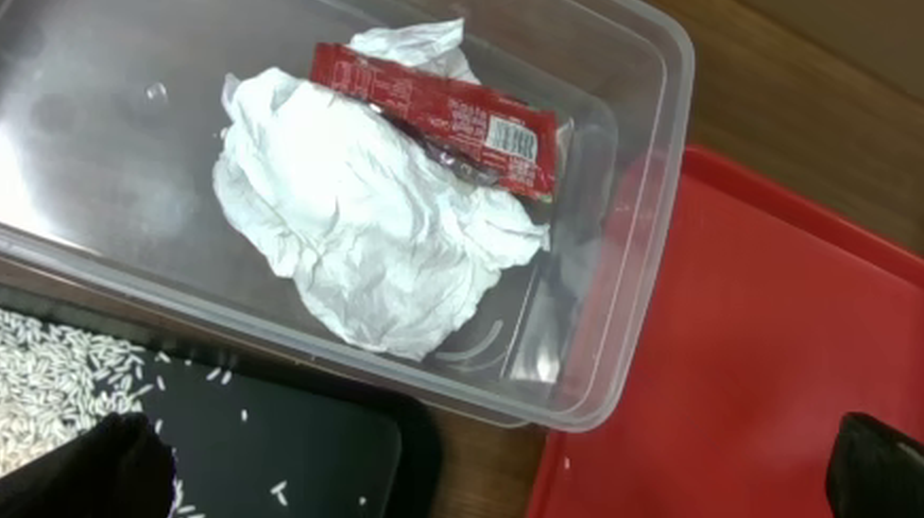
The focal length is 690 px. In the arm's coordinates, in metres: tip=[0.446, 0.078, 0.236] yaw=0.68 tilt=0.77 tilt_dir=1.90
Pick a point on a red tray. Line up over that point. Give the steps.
Red tray: at (812, 327)
Spot straight below the gripper: (326, 404)
Offset right in the picture ≈ 0.287 m
Offset up in the picture ≈ 0.046 m
Picture right, in the arm's axes = (cos(yaw), sin(yaw)) = (cos(0.68), sin(0.68)) = (0.778, 0.629)
Picture up, in the arm's axes = (-sin(yaw), cos(yaw)) = (-0.629, 0.778)
Move = offset right * picture right + offset up * picture up = 0.287 * (0.778, 0.629) + 0.046 * (-0.629, 0.778) = (0.194, 0.216) m
Goal = tip + move = (0.446, 0.078) + (0.194, 0.216) = (0.640, 0.294) m
Distance to move = sqrt(0.194^2 + 0.216^2) = 0.290 m
Lined up already (within 0.02 m)? 0.290 >= 0.02, so no
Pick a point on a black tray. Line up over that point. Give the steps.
Black tray: at (336, 436)
Spot straight below the gripper: (326, 404)
Offset right in the picture ≈ 0.006 m
Offset up in the picture ≈ -0.014 m
Picture right, in the arm's axes = (cos(yaw), sin(yaw)) = (cos(0.68), sin(0.68)) = (0.778, 0.629)
Picture up, in the arm's axes = (-sin(yaw), cos(yaw)) = (-0.629, 0.778)
Move = offset right * picture right + offset up * picture up = 0.006 * (0.778, 0.629) + (-0.014) * (-0.629, 0.778) = (0.013, -0.007) m
Goal = tip + move = (0.446, 0.078) + (0.013, -0.007) = (0.459, 0.071) m
Distance to move = sqrt(0.013^2 + (-0.007)^2) = 0.015 m
Lined up already (within 0.02 m)? 0.015 < 0.02, so yes
